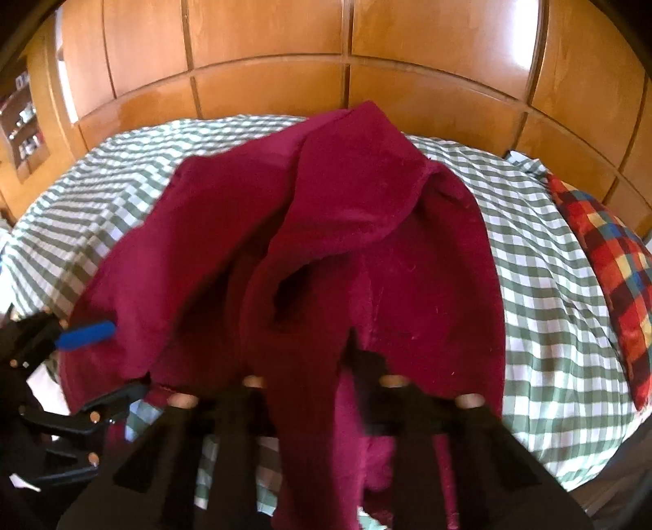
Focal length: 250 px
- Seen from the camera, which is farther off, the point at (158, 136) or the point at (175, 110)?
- The point at (175, 110)
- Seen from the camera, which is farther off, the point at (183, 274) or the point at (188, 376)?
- The point at (183, 274)
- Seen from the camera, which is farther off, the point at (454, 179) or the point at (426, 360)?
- The point at (454, 179)
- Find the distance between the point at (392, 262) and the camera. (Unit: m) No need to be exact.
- Approximately 0.19m
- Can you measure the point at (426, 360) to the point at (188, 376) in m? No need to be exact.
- Approximately 0.16m
